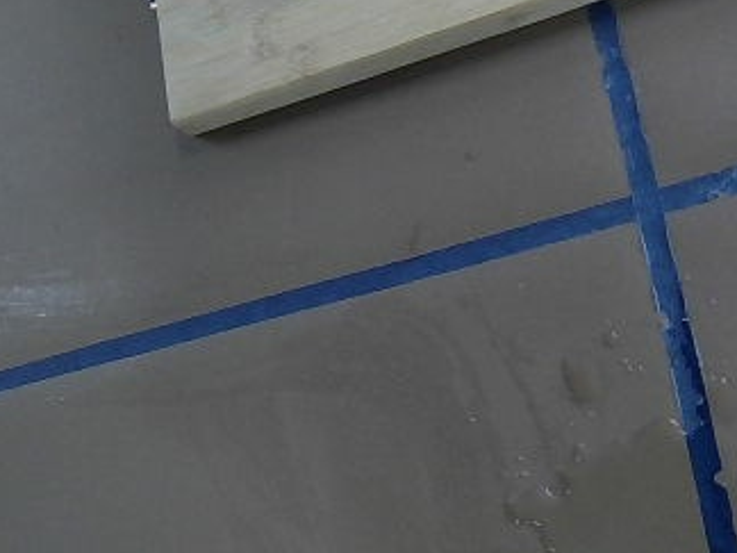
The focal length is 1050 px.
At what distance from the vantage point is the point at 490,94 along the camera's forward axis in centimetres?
42.7

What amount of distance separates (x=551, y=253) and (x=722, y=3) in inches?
4.37

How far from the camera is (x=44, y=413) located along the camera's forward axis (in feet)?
1.605

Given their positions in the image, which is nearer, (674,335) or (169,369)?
(674,335)

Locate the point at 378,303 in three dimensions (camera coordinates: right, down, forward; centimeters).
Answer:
(0.4, 1.1, 43.0)

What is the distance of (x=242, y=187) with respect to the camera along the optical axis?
1.533 feet

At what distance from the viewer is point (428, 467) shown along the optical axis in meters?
0.408

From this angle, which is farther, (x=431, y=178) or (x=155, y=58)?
(x=155, y=58)

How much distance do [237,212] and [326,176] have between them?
4.5 cm

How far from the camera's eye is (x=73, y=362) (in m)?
0.488

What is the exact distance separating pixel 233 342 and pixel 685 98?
209 mm

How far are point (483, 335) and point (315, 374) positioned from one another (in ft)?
0.244

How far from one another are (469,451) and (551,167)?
0.115 m

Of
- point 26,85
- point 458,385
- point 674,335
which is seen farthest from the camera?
point 26,85

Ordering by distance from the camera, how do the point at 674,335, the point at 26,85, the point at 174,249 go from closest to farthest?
the point at 674,335
the point at 174,249
the point at 26,85

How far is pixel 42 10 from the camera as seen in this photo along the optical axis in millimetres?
533

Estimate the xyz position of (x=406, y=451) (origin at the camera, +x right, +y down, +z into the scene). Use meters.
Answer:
(0.015, 0.070, 0.414)

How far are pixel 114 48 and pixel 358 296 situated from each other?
0.591ft

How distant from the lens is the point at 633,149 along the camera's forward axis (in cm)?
39.9

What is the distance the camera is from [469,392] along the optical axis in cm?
40.7

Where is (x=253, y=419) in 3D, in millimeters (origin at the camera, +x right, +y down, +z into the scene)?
(-49, 61, 444)

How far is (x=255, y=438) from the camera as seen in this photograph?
442mm

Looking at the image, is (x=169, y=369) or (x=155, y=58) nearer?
(x=169, y=369)
